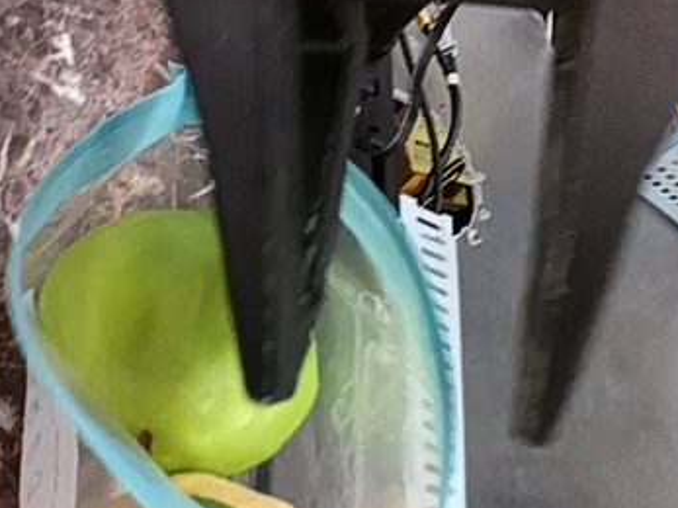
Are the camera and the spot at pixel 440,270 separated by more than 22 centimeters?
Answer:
Yep.
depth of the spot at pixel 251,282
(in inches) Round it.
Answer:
That's 3 inches.
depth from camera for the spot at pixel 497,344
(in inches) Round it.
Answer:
Its depth is about 15 inches.
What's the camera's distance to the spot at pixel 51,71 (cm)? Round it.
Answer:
28 centimeters.
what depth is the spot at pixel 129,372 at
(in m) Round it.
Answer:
Somewhere near 0.14 meters.
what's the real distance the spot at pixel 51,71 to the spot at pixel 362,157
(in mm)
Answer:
Estimated: 173 millimeters.
